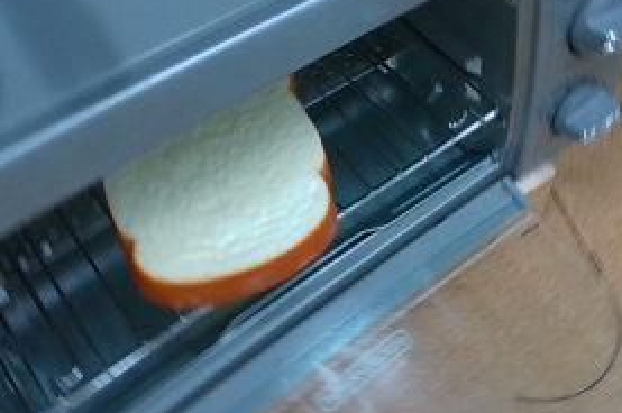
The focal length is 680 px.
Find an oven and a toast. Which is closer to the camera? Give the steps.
Oven: pixel (180, 21), depth: about 24.4 cm
Toast: pixel (225, 205), depth: about 30.9 cm
Depths: 24.4 < 30.9
Answer: oven
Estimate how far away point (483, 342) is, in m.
0.437
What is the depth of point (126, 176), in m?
0.318
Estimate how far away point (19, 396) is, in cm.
29.7
